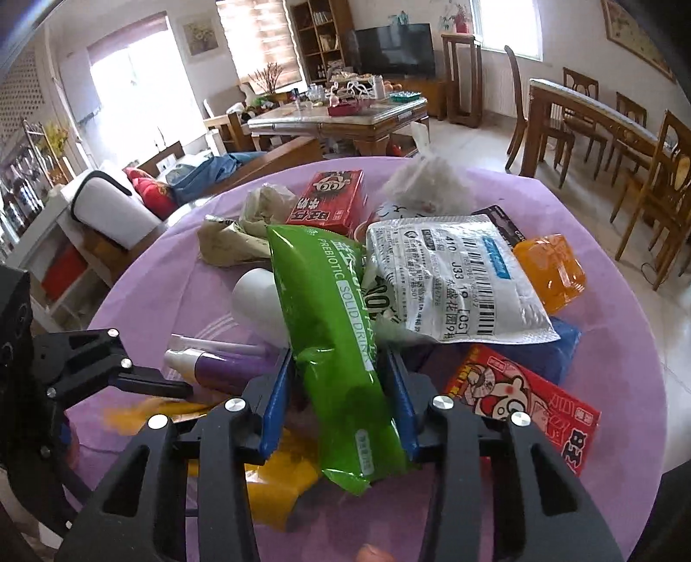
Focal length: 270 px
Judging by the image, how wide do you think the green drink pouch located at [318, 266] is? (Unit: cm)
3.3
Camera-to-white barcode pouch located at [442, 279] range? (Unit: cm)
12.8
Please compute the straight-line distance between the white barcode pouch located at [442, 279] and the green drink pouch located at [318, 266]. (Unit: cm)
6.3
